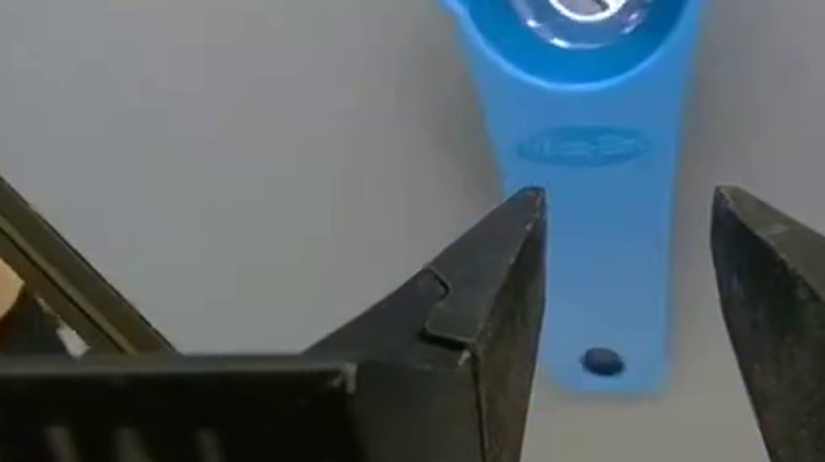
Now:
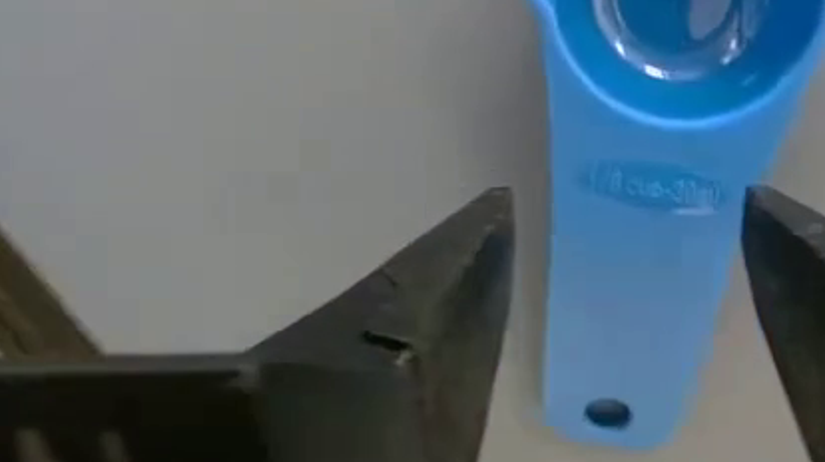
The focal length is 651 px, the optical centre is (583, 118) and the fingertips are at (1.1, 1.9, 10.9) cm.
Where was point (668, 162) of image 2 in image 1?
[590, 123]
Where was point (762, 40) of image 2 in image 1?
[662, 1]
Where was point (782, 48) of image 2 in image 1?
[669, 6]
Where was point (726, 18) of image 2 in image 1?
out of view
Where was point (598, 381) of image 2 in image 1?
[587, 331]
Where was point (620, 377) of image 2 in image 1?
[605, 326]
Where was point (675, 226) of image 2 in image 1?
[610, 178]
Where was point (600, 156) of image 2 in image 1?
[531, 128]
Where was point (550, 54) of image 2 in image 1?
[470, 49]
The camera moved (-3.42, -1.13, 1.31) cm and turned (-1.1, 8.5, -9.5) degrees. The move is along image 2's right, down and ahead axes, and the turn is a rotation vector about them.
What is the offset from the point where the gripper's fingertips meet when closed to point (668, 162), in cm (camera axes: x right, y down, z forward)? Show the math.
Match in image 1: (590, 123)
Lens distortion: small
With the camera's turn undone = (590, 123) rotated by (1.1, -8.5, 9.5) degrees = (493, 104)
Shift in x = 493 - 668 = -175 px
Pixels from centre = 493 - 583 = -90 px
Depth = (focal length · move right - pixels from centre · move ahead) / shift = (651 · (-3.42) - (-90) · 1.31) / (-175) = (-2226.42 - (-117.9)) / (-175) = -2108.52 / (-175) = 12.0 cm
Right of the camera = (x - centre x) · depth / focal length = (668 - 583) · 12.0 / 651 = 1.6 cm
Down from the camera = (y - centre y) · depth / focal length = (162 - 118) · 12.0 / 651 = 0.8 cm
Offset = (right, down, depth) - fingertips = (1.6, 0.8, 12.0) - (1.1, 1.9, 10.9) = (0.5, -1.1, 1.1) cm
If I closed now, would that point be between the fingertips? maybe
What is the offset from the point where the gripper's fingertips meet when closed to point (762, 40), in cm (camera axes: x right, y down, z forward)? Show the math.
Match in image 1: (662, 1)
Lens distortion: small
With the camera's turn undone = (662, 1) rotated by (1.1, -8.5, 9.5) degrees = (585, -4)
Shift in x = 585 - 762 = -177 px
Pixels from centre = 585 - 583 = 2 px
Depth = (focal length · move right - pixels from centre · move ahead) / shift = (651 · (-3.42) - 2 · 1.31) / (-177) = (-2226.42 - 2.62) / (-177) = -2229.04 / (-177) = 12.6 cm
Right of the camera = (x - centre x) · depth / focal length = (762 - 583) · 12.6 / 651 = 3.5 cm
Down from the camera = (y - centre y) · depth / focal length = (40 - 118) · 12.6 / 651 = -1.5 cm
Offset = (right, down, depth) - fingertips = (3.5, -1.5, 12.6) - (1.1, 1.9, 10.9) = (2.4, -3.4, 1.7) cm
If I closed now, would that point be between the fingertips? no
